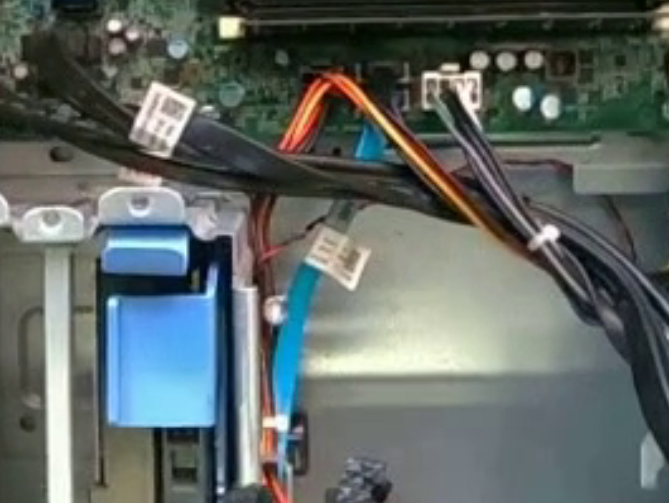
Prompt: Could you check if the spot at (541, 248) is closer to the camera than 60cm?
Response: Yep

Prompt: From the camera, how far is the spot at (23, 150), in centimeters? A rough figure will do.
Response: Roughly 34cm from the viewpoint.

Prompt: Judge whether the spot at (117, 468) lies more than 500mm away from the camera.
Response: Nope

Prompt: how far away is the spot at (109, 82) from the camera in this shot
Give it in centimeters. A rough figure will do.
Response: Its depth is about 33cm.

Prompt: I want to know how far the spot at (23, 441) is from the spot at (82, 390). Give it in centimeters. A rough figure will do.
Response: Straight line: 16cm.

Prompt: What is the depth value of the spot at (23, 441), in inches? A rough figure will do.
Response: Maybe 14in.

